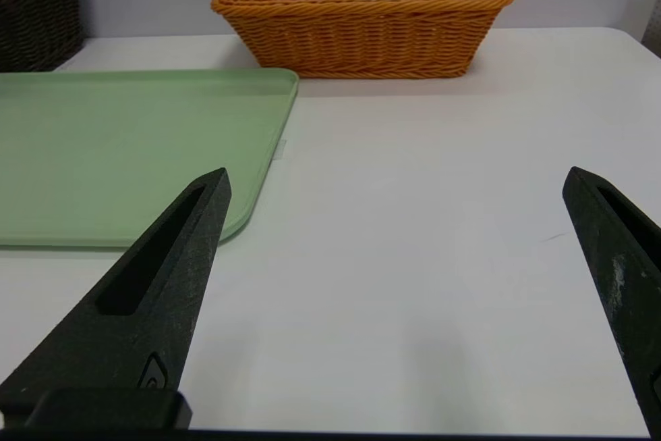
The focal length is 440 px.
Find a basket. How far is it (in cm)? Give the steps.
Position in the image: (328, 34)
Edges: (231, 25), (496, 15)
Size in pixels = √((496 - 231)² + (25 - 15)²) = 265 px
Physical size ≈ 25.5 cm
Depth = focal length × physical size / size in pixels = 440 × 25.5 / 265 = 42.3 cm
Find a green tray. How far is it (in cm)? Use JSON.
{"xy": [65, 152], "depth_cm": 37.3}
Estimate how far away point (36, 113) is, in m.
0.43
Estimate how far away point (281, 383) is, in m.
0.21
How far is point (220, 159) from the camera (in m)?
0.36
